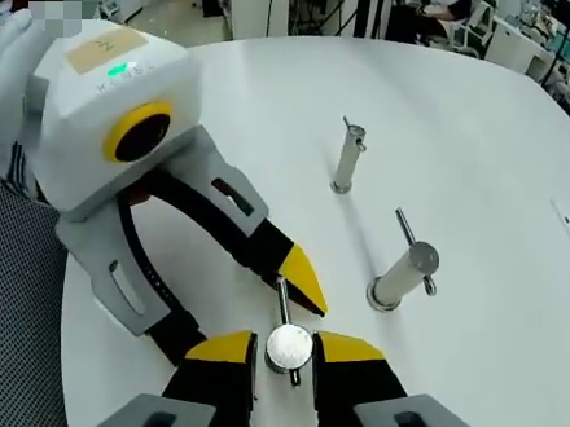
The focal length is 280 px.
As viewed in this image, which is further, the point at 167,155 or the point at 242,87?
the point at 242,87

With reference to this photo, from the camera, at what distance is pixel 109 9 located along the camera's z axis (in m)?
2.135

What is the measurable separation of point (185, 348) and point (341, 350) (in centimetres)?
7.1

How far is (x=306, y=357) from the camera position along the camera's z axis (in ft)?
0.327

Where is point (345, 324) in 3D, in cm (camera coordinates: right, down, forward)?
(4.1, 7.3, 16.9)

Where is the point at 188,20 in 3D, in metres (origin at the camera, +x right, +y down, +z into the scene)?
(-1.197, -2.491, 2.711)

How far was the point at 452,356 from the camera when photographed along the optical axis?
0.500 feet

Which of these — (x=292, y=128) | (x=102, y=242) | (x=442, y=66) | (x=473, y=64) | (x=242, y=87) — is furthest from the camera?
(x=473, y=64)

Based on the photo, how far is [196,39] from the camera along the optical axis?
7.332ft

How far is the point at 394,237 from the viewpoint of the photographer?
0.208m

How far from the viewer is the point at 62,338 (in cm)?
14.2

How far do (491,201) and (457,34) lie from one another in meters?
2.370

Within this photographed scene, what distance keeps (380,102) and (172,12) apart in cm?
437.1

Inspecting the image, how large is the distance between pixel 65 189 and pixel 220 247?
5.29 inches

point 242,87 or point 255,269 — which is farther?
point 242,87

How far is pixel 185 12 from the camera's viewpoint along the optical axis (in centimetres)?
299.5

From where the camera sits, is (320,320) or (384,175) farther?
(384,175)

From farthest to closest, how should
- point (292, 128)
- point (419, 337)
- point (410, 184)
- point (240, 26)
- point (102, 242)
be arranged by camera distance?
point (240, 26), point (292, 128), point (410, 184), point (419, 337), point (102, 242)

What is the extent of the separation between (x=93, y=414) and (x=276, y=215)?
0.211 meters

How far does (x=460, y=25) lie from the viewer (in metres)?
1.506

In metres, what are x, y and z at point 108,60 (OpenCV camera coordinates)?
(-0.051, -0.046, 0.059)

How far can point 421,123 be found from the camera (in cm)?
30.1
